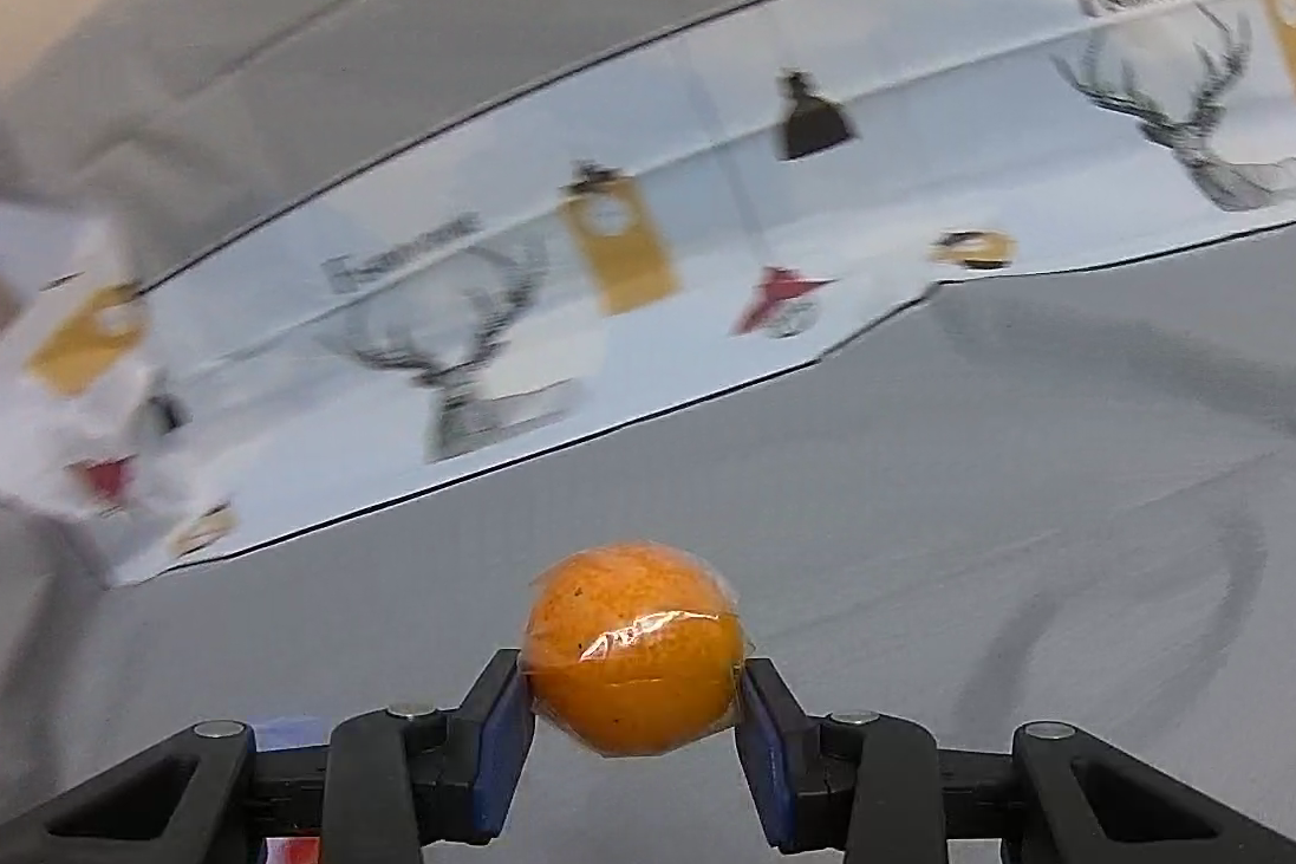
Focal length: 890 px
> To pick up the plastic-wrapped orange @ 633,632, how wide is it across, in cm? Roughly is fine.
About 3 centimetres, judging by the image.
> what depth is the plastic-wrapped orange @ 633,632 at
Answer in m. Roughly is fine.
It's roughly 0.13 metres from the lens.
